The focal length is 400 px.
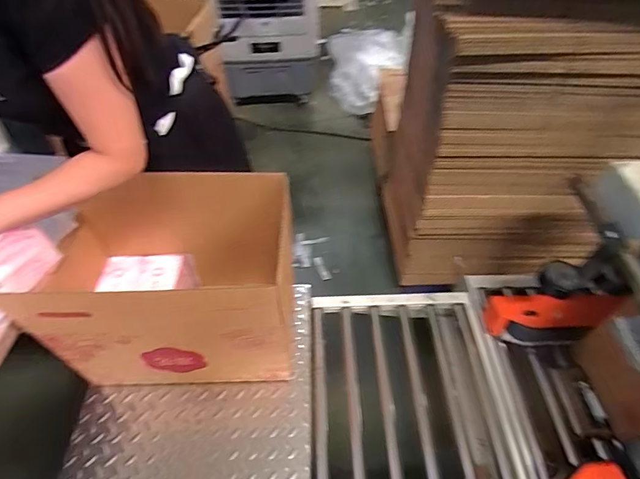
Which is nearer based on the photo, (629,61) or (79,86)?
(79,86)

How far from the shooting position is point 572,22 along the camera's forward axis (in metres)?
0.75

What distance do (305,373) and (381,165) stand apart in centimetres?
115.4

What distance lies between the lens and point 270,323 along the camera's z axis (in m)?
0.70

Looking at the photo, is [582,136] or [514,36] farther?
[582,136]

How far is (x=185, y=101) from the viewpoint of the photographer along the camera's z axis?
73.1 cm

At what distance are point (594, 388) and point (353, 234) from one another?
3.739ft

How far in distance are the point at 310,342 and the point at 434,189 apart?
0.55m

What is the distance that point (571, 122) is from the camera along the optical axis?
94.7cm

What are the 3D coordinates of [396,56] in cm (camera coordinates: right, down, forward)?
(45.8, -109.6, 237.5)

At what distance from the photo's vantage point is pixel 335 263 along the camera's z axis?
1686 mm

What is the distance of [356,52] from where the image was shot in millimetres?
2505

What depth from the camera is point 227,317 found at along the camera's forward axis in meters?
0.68

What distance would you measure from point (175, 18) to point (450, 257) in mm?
1163

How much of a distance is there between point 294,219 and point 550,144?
3.961 feet

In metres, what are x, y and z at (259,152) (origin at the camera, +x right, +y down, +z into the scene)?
(-0.315, -0.457, 2.088)

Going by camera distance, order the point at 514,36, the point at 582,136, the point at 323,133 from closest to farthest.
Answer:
1. the point at 514,36
2. the point at 582,136
3. the point at 323,133

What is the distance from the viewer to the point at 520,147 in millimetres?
1012

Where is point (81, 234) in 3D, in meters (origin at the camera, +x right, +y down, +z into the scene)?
(-0.503, -0.010, 0.852)

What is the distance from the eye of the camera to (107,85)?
0.56 meters

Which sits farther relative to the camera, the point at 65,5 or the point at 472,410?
the point at 472,410

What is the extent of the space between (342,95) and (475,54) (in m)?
1.64

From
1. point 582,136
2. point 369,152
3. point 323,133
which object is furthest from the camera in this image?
point 323,133
